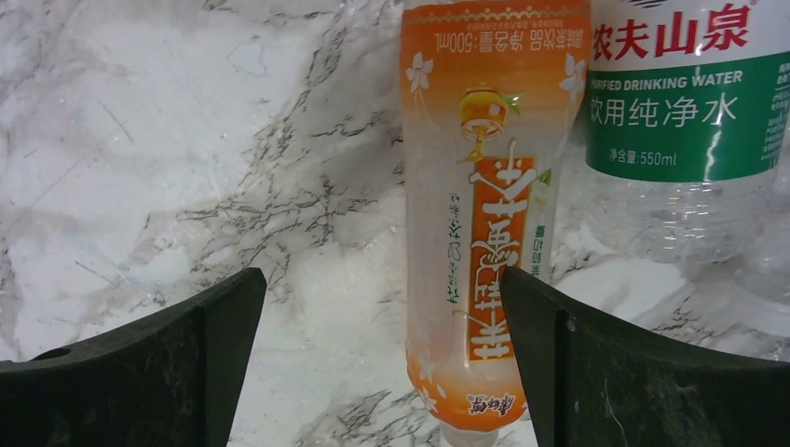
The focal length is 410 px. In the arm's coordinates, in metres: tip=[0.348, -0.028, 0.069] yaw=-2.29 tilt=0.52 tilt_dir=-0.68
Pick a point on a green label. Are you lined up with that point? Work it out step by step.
Green label: pixel (687, 123)
Spot straight below the gripper: (385, 222)
Error right in the picture ≈ 0.102 m
Error up in the picture ≈ 0.055 m
Picture right, in the arm's axes = (cos(yaw), sin(yaw)) = (cos(-2.29), sin(-2.29)) = (-0.659, -0.752)
Picture up, in the arm's axes = (-sin(yaw), cos(yaw)) = (0.752, -0.659)
Move = error right × picture right + error up × picture up = 0.102 × (-0.659, -0.752) + 0.055 × (0.752, -0.659) = (-0.026, -0.113) m
Target = tip + move = (0.348, -0.028) + (-0.026, -0.113) = (0.322, -0.141) m
Length of the move = √((-0.026)² + (-0.113)²) = 0.116 m
Lined up (within 0.02 m)? 0.116 ≥ 0.02, so no
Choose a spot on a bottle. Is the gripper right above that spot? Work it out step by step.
Bottle: pixel (495, 55)
Spot straight below the gripper: (385, 222)
Error right in the picture ≈ 0.036 m
Error up in the picture ≈ 0.076 m
Picture right, in the arm's axes = (cos(yaw), sin(yaw)) = (cos(-2.29), sin(-2.29)) = (-0.659, -0.752)
Picture up, in the arm's axes = (-sin(yaw), cos(yaw)) = (0.752, -0.659)
Move = error right × picture right + error up × picture up = 0.036 × (-0.659, -0.752) + 0.076 × (0.752, -0.659) = (0.033, -0.077) m
Target = tip + move = (0.348, -0.028) + (0.033, -0.077) = (0.381, -0.105) m
Length of the move = √(0.033² + (-0.077)²) = 0.084 m
Lined up (within 0.02 m)? 0.084 ≥ 0.02, so no
